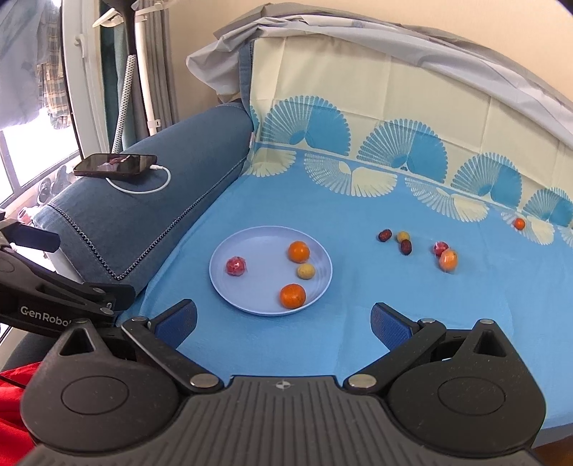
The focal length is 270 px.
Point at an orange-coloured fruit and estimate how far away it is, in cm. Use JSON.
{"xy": [293, 295], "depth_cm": 38.1}
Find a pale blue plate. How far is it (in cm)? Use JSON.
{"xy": [253, 291], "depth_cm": 41.3}
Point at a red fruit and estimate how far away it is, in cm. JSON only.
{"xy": [235, 264], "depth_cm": 42.6}
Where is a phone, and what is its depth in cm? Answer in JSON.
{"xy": [100, 165], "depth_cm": 38.5}
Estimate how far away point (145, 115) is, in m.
0.871
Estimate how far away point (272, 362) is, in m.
0.327
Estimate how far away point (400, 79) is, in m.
0.594
